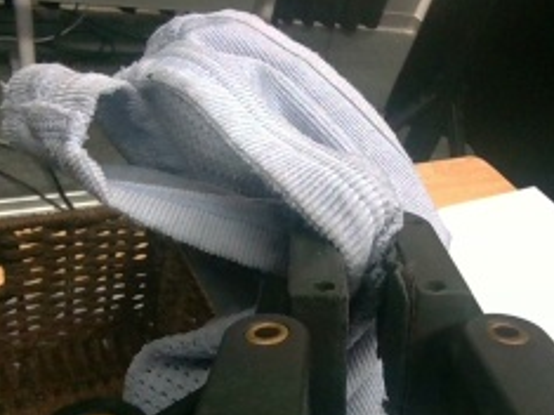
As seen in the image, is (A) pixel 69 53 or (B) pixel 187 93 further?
(A) pixel 69 53

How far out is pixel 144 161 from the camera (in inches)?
4.87

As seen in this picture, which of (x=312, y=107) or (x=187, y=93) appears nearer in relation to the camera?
(x=187, y=93)

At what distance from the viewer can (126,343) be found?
35.5 cm

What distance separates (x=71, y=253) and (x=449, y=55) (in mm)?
1472

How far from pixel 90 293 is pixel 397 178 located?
251mm

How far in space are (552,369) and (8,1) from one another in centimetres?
228.0

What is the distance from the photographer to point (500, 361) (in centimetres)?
6.3

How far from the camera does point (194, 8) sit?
5.760 feet

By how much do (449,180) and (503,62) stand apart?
0.93 meters

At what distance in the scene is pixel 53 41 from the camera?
1.82 metres

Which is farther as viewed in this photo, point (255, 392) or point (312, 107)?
point (312, 107)

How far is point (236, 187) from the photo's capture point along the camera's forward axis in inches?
4.57

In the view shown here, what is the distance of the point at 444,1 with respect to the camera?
1.46 m

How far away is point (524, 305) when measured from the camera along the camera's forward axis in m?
0.50

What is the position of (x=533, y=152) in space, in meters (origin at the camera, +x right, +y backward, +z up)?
(0.672, -1.305, 0.145)

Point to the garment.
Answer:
(269, 130)

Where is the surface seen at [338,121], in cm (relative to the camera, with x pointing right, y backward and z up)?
(1.6, -13.1, 2.2)
